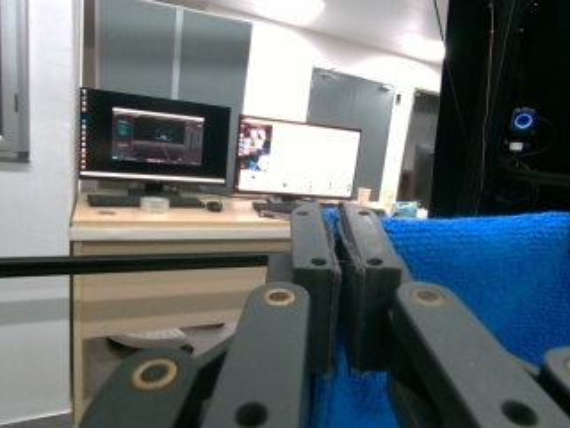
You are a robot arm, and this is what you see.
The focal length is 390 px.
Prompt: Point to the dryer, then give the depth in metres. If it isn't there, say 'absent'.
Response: absent

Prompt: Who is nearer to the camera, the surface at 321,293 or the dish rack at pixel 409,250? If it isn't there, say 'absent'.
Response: absent

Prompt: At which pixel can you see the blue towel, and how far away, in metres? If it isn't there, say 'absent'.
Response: 483,275, 0.14 m

